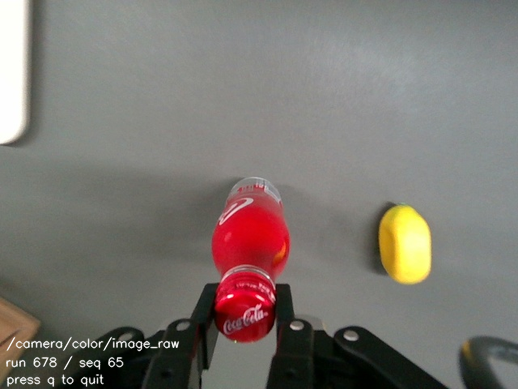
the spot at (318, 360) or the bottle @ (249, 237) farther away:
bottle @ (249, 237)
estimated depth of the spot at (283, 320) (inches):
4
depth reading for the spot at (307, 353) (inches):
4
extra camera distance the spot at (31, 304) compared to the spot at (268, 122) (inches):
2
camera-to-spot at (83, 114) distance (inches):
13
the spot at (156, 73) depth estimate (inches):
13
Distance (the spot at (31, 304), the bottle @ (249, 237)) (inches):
15
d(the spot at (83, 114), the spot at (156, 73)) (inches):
4
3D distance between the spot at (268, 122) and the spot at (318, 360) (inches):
11
